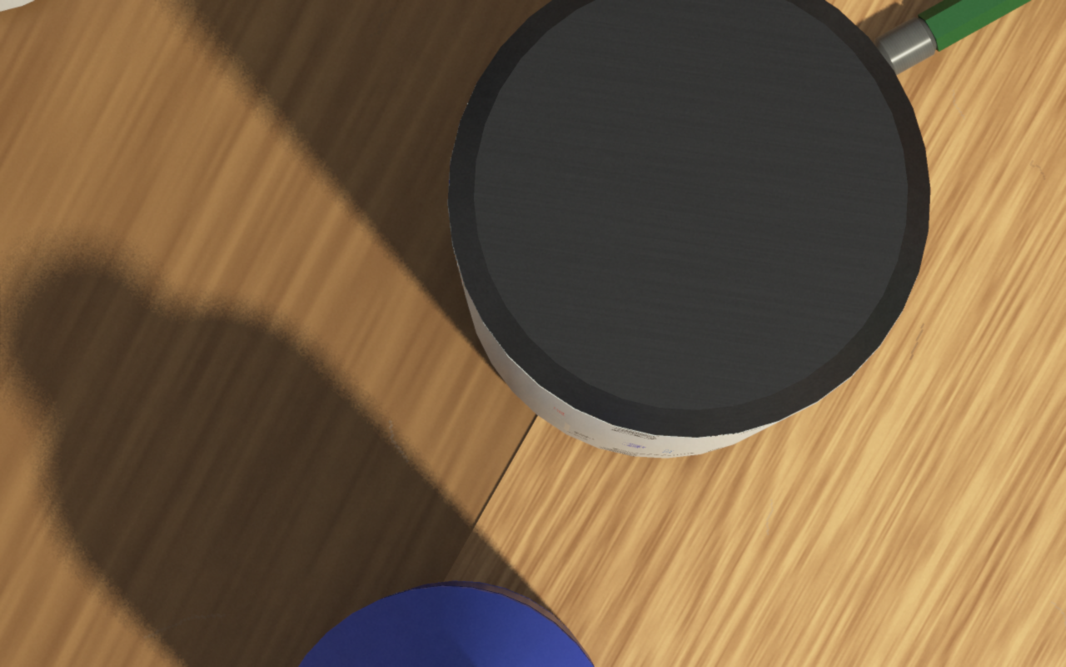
Depth of the can seen at (685, 215) from the viewer? [m] Tell me briefly. Answer: It's about 0.441 meters away.
depth of pixel (728, 186)
[m] Tell me briefly. Answer: The depth is 0.441 meters.
Say whether pixel (856, 17) sits closer to the lens than pixel (459, 649) does. Write 1 for yes and 0 for no. Answer: 0
I'd like the distance from the camera to pixel (840, 345). [m] Tell me briefly. Answer: Maybe 0.440 meters.
